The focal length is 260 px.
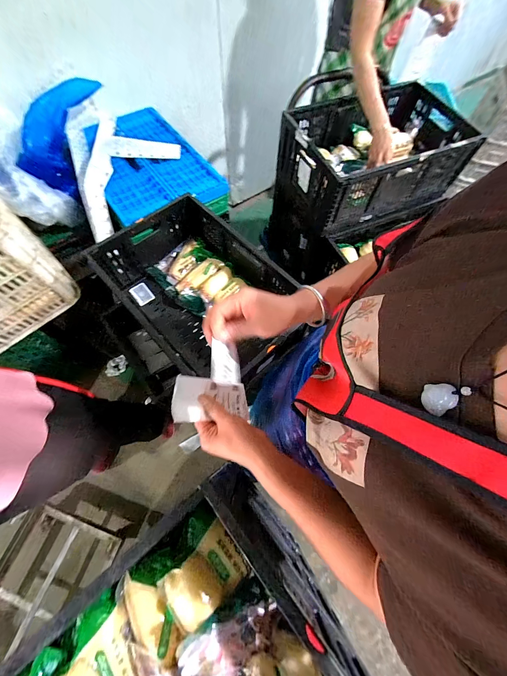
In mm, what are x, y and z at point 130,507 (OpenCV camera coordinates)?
(-572, 790, 1212)

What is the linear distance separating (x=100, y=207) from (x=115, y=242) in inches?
7.74

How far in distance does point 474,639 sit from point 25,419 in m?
0.70

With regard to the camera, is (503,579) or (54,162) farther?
(54,162)

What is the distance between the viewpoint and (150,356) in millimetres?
1049

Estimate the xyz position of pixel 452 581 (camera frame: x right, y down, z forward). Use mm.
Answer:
(118, 145, 155)

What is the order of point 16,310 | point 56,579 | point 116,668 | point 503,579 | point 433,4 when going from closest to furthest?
point 503,579, point 116,668, point 16,310, point 433,4, point 56,579

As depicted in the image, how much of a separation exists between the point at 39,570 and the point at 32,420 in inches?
41.01

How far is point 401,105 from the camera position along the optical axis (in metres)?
1.00

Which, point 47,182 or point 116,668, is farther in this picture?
point 47,182

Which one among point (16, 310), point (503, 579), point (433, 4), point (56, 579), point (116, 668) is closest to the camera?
point (503, 579)

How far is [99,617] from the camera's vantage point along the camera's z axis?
396 millimetres

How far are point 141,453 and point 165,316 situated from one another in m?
0.74

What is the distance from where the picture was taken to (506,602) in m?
0.14

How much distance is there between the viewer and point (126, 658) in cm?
38.6

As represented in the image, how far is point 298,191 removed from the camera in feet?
3.41

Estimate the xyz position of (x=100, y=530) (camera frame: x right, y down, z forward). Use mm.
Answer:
(-634, 797, 1078)

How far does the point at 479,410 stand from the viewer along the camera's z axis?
0.17 meters

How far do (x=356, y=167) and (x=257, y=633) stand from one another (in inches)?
51.09

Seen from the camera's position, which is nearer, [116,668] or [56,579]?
[116,668]

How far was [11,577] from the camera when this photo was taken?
1003mm

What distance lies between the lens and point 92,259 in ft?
2.60

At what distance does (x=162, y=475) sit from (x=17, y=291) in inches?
36.77
